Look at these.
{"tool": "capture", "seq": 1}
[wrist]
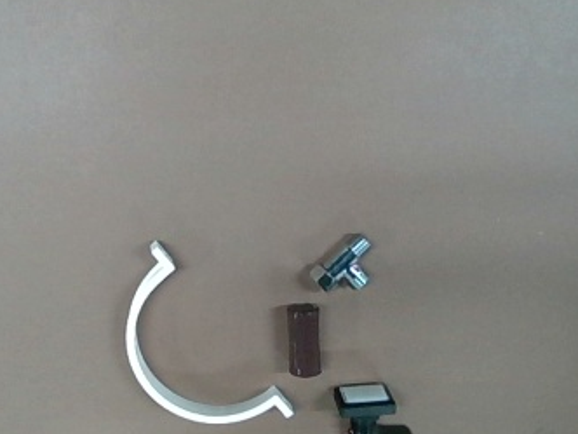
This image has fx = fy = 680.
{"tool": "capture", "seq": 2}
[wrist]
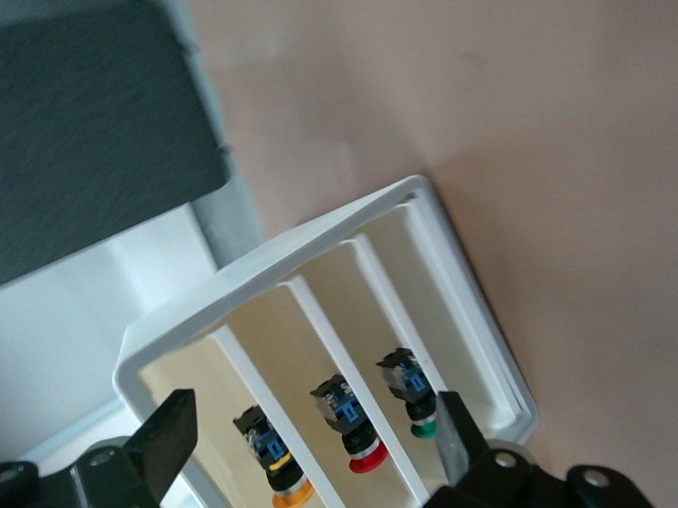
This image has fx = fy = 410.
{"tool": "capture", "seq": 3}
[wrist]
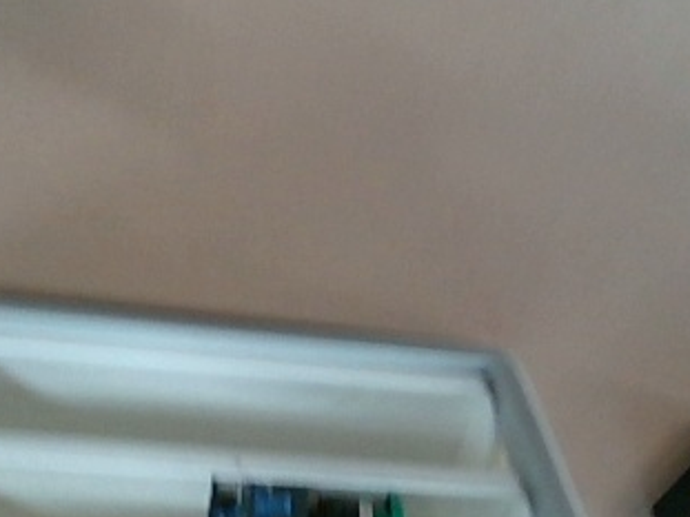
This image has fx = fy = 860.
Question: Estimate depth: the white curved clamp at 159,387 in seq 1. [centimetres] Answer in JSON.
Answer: {"answer_cm": 60.5}

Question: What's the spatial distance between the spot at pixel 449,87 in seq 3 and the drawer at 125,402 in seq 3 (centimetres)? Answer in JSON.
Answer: {"answer_cm": 20.4}

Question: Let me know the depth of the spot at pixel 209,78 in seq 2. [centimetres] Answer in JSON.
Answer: {"answer_cm": 65.4}

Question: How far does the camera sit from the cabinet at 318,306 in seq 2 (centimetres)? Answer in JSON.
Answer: {"answer_cm": 32.2}

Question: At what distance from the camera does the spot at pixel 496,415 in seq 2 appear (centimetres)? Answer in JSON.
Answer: {"answer_cm": 43.0}

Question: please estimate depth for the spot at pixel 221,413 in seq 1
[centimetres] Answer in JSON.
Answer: {"answer_cm": 61.6}

